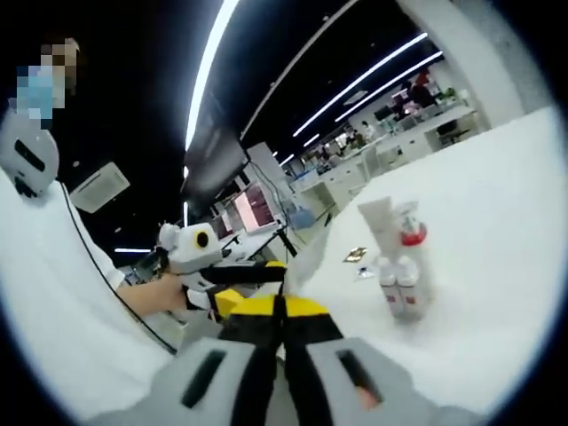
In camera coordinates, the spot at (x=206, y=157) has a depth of 86 cm.
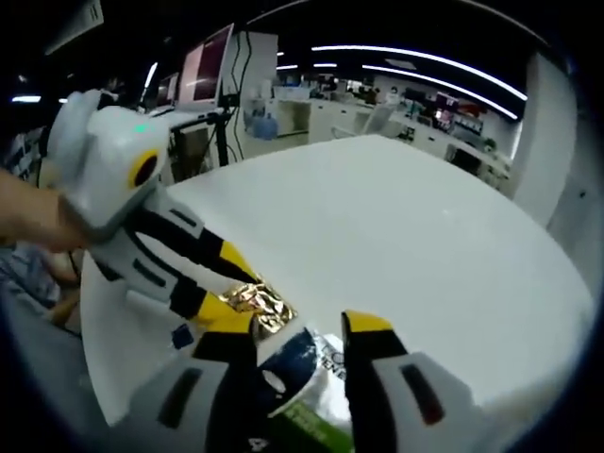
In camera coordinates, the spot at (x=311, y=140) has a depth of 264 cm.
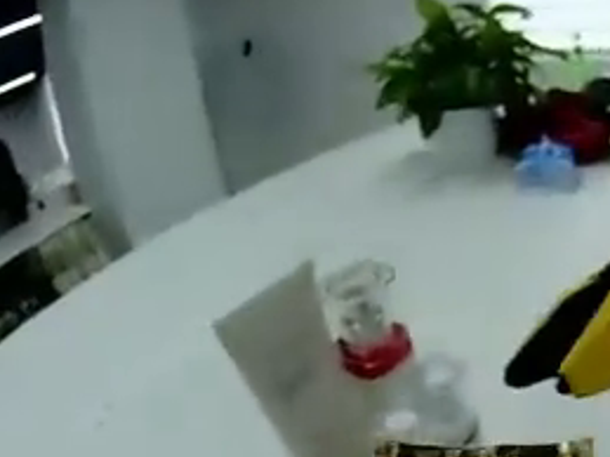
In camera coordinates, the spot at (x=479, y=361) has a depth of 41 cm.
